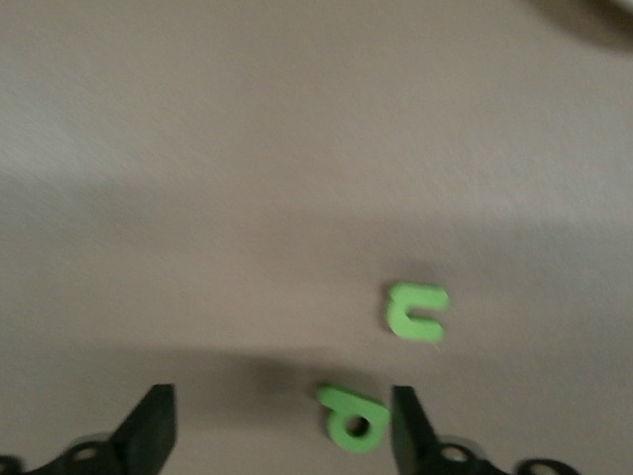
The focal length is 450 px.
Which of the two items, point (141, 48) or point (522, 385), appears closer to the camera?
point (141, 48)

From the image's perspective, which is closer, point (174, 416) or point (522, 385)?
point (174, 416)

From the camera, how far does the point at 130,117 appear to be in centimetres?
17.8

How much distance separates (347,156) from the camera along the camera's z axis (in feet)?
0.610

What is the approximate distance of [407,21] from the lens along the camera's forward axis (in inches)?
7.22

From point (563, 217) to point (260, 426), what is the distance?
16.1 centimetres

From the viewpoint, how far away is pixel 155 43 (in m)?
0.177

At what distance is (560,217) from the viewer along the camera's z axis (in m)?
0.195

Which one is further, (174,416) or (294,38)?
(294,38)

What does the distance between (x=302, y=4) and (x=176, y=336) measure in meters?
0.146

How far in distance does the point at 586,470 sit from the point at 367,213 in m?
0.160

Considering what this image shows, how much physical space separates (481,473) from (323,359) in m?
0.095

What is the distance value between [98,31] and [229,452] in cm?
18.3

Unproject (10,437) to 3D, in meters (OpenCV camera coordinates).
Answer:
(-0.131, 0.086, 0.185)

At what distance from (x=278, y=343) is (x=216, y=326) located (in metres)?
0.027

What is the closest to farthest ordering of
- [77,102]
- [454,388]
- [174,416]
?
[174,416] < [77,102] < [454,388]

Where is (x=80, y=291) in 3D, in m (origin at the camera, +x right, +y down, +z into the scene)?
(-0.098, 0.022, 0.182)

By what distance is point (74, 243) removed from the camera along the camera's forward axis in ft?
0.592

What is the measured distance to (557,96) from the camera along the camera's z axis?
191 mm

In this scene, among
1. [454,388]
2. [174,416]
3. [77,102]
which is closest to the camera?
[174,416]

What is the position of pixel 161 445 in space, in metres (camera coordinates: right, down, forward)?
(-0.049, 0.066, 0.138)

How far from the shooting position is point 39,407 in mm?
185

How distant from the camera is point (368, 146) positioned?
0.611 feet
